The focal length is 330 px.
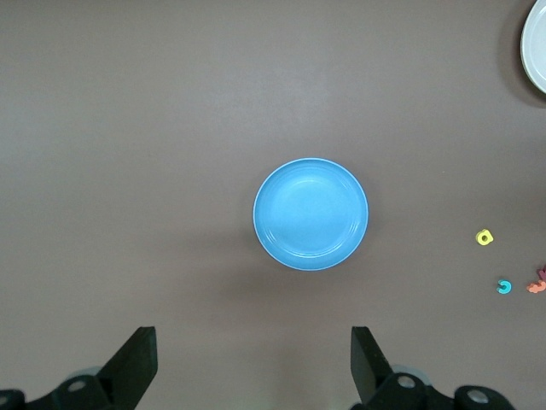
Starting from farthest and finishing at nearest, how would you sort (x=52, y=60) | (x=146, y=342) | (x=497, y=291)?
1. (x=497, y=291)
2. (x=52, y=60)
3. (x=146, y=342)

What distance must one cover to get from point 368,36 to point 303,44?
4.24 inches

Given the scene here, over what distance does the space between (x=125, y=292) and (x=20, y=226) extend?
0.227m

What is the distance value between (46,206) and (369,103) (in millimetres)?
606

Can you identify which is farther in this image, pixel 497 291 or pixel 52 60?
pixel 497 291

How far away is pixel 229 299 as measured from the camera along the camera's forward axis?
624 millimetres

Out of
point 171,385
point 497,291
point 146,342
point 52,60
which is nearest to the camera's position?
point 146,342

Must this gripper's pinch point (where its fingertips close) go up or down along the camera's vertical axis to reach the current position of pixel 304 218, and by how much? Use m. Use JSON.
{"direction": "up", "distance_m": 0.045}

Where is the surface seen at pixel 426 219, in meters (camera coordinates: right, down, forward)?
(0.270, 0.019, 0.591)

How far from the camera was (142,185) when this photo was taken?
591 mm

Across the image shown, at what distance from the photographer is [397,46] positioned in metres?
0.544

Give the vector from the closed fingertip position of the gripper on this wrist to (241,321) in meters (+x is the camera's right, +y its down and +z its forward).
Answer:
(-0.054, 0.153, 0.467)

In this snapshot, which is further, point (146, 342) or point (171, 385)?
point (171, 385)

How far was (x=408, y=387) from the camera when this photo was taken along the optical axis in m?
0.101

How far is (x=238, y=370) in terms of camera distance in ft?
2.130

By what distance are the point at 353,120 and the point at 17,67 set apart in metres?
0.581

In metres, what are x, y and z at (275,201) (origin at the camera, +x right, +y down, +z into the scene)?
(-0.001, -0.013, 0.583)

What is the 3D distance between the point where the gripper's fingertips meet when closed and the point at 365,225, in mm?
437

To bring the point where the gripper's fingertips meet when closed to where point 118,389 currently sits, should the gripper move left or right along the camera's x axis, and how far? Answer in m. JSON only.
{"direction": "left", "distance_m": 0.045}

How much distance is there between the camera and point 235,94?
0.562 m

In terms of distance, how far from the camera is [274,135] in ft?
1.877

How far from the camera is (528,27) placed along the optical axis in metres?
0.523

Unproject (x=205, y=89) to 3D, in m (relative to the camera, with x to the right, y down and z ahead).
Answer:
(-0.120, -0.203, 0.561)

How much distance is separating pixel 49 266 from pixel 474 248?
79.1 centimetres

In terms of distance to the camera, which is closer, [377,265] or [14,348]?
[377,265]

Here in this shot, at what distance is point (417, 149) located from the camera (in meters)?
0.572

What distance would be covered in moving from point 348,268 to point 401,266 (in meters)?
0.097
